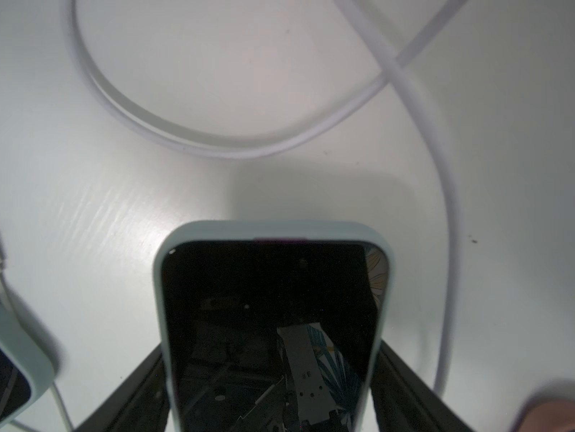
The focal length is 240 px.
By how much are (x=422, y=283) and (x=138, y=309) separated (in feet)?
0.44

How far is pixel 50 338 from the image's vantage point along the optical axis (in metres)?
0.12

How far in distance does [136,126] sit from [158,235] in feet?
0.15

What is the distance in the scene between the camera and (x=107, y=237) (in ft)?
0.36

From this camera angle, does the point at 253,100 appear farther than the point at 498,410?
No

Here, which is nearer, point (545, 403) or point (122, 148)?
point (122, 148)

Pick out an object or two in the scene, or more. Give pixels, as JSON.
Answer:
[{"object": "phone", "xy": [272, 299]}]

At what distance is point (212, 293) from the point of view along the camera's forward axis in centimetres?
7.6

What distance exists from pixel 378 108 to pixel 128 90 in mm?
104

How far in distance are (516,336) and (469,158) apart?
0.259ft

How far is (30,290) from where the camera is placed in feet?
0.37

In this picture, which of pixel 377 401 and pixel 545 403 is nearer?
pixel 377 401

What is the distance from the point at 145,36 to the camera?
9.4cm

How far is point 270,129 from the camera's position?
10.1 cm

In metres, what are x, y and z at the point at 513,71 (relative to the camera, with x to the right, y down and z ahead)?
(0.086, -0.051, 0.098)

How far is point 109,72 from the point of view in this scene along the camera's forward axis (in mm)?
96

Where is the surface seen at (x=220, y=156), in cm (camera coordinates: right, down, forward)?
(-2.9, -2.4, 10.2)

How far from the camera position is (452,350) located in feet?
0.39
